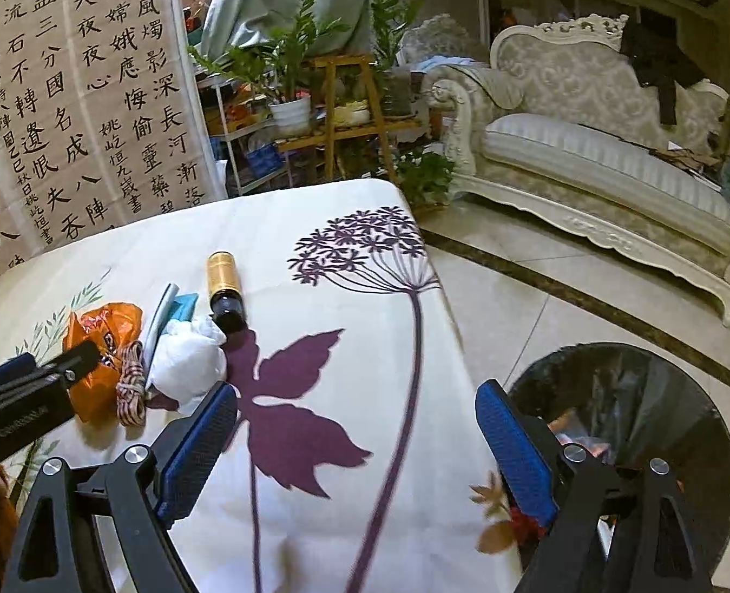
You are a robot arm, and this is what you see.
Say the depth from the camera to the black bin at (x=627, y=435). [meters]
0.223 m.

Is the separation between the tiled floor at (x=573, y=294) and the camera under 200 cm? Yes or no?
Yes.

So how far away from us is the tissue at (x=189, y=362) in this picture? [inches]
5.9 in.

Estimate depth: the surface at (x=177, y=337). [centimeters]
15.5 cm.

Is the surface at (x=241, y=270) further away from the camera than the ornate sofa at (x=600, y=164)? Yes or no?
No.

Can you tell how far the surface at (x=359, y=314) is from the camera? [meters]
0.207 m.

